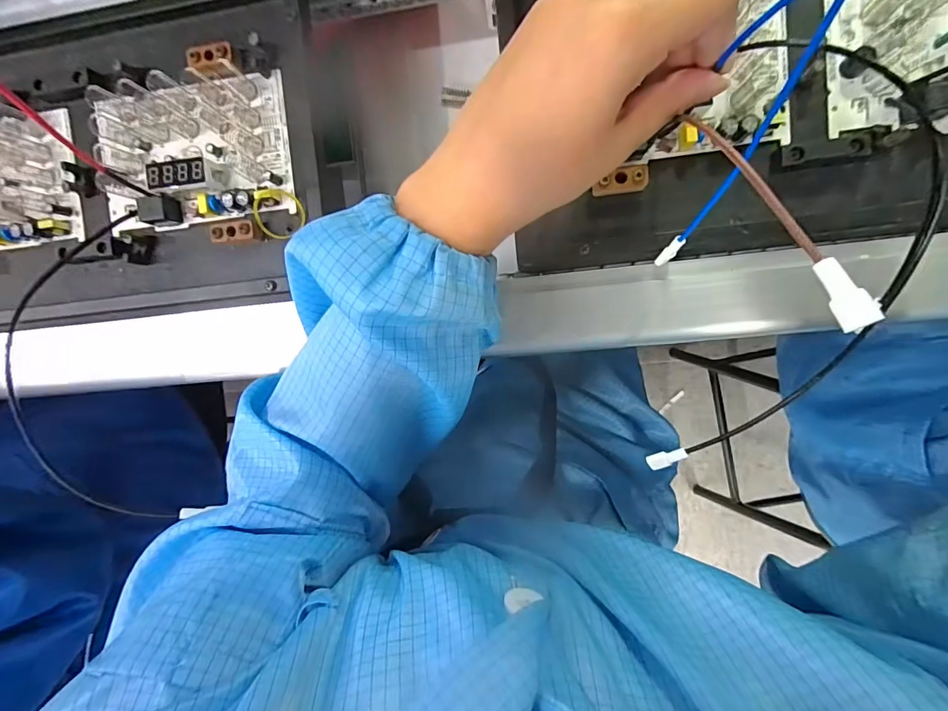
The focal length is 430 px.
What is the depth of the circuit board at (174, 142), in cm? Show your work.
Opposite edges: (93, 151), (291, 151)
Actual size ≈ 12.8 cm
Size in the image = 291 − 93 = 198 px
Distance from the camera = focal length × actual size ÷ size in the image = 430 × 12.8 ÷ 198 = 27.8 cm
